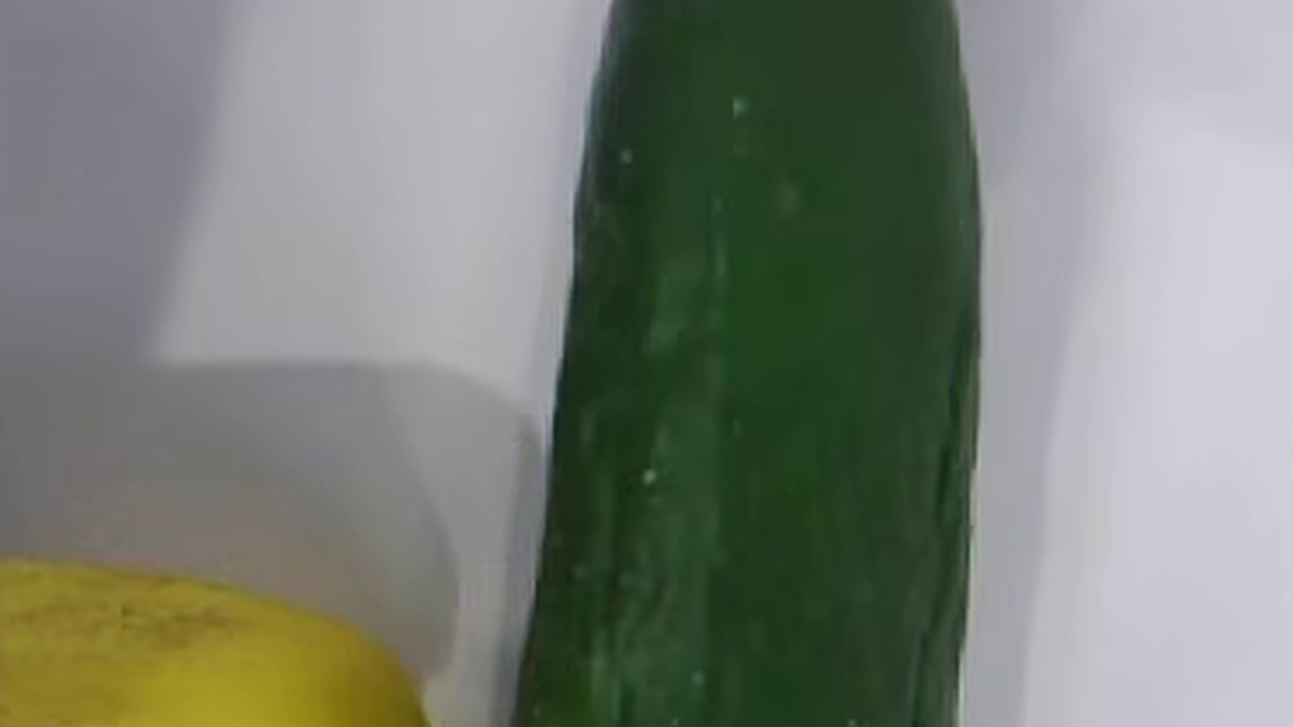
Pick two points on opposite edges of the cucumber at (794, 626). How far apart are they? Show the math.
Physical span: about 4.1 cm
Edges: (535, 595), (963, 647)
Span in the image = sqrt((963 - 535)^2 + (647 - 595)^2) = 431 px
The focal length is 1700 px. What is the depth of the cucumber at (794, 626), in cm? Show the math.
Distance = focal length * physical span / span in the image = 1700 * 4.1 / 431 = 16.2 cm
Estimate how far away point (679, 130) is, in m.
0.146
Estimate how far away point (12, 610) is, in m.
0.163
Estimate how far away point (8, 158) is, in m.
0.193
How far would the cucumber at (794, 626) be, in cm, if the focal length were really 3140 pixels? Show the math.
Distance = focal length * physical span / span in the image = 3140 * 4.1 / 431 = 29.9 cm
